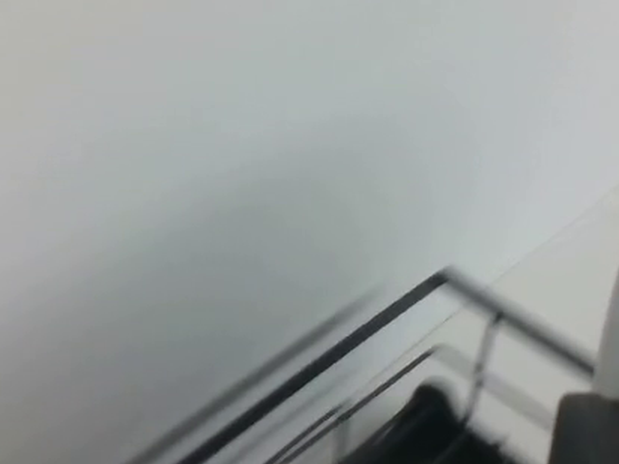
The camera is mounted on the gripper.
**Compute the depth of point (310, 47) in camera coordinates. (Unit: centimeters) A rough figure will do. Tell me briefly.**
That's 35 centimeters.

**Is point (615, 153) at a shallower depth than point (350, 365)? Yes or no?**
no

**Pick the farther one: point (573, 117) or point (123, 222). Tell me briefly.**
The farther one is point (573, 117).

